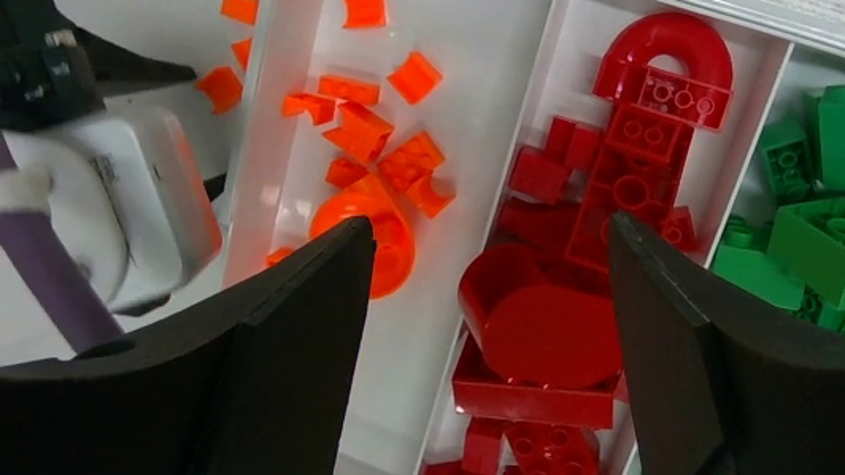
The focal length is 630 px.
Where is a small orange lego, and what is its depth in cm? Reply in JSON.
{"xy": [219, 84], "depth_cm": 28.6}
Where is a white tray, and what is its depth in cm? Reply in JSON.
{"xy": [517, 29], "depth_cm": 25.3}
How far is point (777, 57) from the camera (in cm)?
21.3
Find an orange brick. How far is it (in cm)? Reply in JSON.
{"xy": [418, 156], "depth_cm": 26.2}
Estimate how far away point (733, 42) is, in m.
0.23
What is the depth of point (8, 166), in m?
0.12
